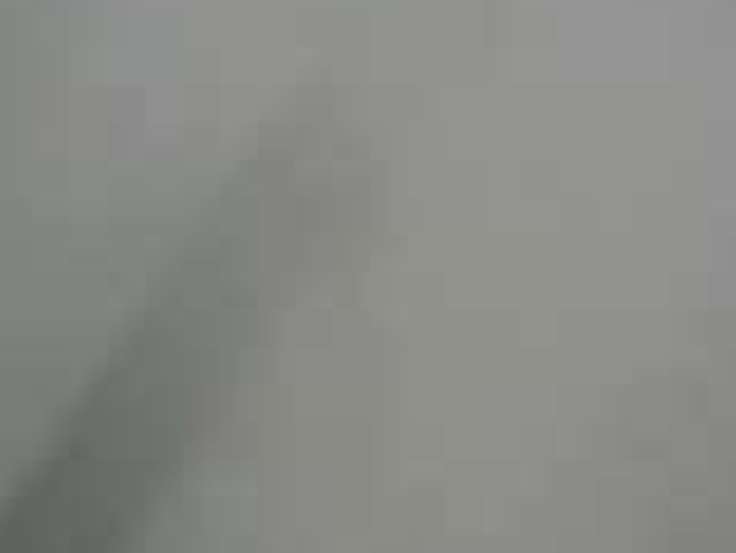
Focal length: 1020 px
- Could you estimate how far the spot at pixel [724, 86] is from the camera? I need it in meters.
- Close to 0.271 meters.
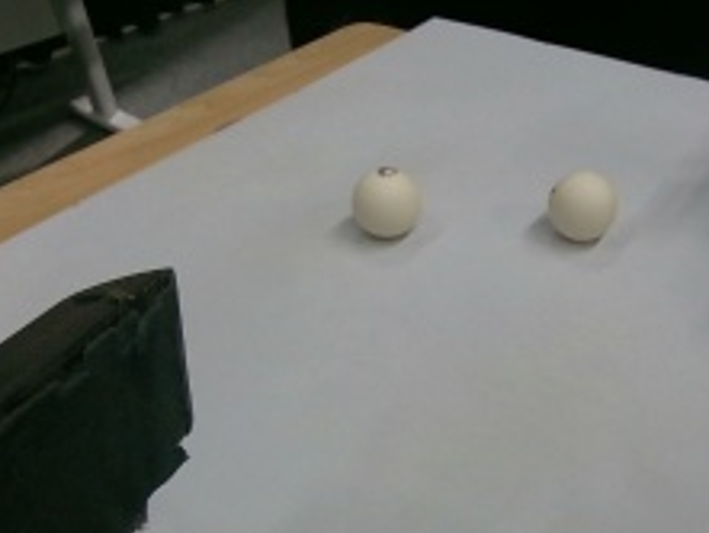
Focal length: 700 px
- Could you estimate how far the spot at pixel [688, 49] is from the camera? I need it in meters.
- Close to 0.970 meters.
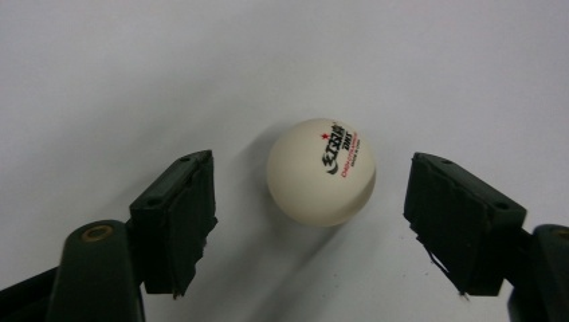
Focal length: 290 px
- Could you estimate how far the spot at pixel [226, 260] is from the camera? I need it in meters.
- Close to 0.118 meters.
